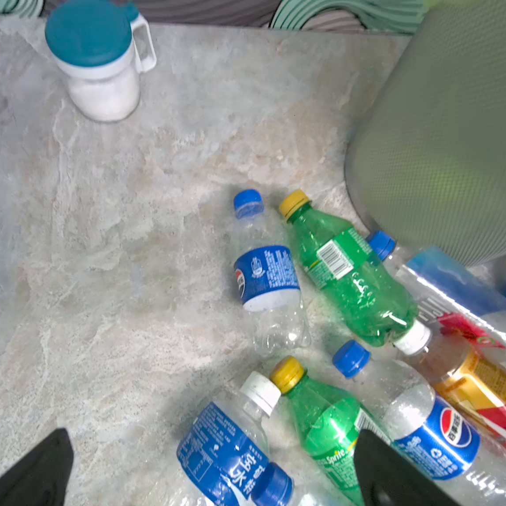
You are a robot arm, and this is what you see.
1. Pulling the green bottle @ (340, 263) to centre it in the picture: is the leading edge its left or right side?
left
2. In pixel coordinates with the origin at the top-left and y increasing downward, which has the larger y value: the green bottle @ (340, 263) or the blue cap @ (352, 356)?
the blue cap
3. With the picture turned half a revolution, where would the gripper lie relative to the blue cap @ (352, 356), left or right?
right
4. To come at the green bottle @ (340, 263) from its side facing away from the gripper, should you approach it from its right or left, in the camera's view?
right
